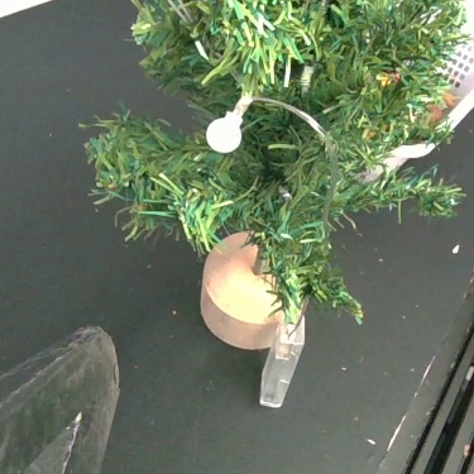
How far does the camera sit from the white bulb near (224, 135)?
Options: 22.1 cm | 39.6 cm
22.1 cm
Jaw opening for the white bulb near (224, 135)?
1.5 cm.
